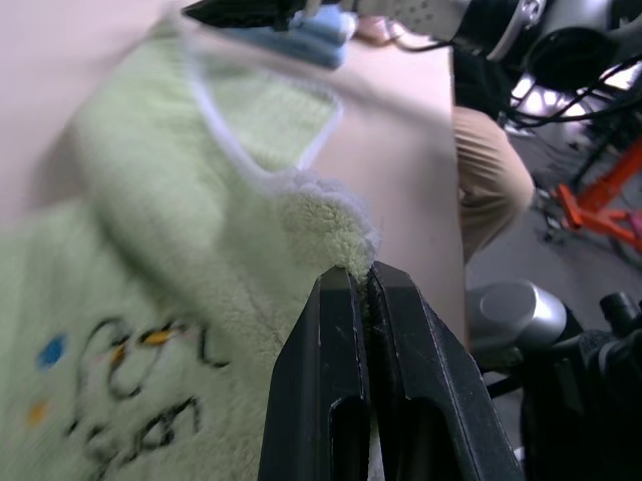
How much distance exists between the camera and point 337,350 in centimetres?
6.4

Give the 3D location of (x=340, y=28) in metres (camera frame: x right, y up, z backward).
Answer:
(0.025, 0.245, -0.445)

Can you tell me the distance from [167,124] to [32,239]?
4.08 inches

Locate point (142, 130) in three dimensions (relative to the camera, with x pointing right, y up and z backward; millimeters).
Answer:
(-102, 65, -228)

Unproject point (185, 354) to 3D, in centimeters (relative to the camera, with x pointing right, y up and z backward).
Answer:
(-5.1, -4.3, -15.1)

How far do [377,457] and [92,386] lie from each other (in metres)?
0.12

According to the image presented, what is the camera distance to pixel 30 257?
0.561ft

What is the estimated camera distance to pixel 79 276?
167 mm

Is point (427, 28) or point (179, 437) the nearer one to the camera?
point (179, 437)

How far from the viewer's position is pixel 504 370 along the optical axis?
0.40m

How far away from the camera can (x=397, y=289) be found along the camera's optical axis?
7.8 cm

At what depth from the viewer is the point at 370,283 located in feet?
0.28

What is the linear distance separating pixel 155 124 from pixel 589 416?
1.162 feet

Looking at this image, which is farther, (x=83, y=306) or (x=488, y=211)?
(x=488, y=211)

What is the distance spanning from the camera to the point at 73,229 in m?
0.18

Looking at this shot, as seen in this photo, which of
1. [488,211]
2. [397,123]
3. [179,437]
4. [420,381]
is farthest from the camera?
[488,211]

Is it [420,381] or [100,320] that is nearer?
[420,381]

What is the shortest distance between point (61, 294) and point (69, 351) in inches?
1.08

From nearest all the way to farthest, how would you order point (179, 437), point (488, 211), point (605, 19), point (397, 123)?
point (179, 437) < point (605, 19) < point (397, 123) < point (488, 211)

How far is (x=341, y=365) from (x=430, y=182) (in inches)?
11.07

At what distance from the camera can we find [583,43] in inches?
11.96

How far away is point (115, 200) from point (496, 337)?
0.37m

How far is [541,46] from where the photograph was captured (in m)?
0.32
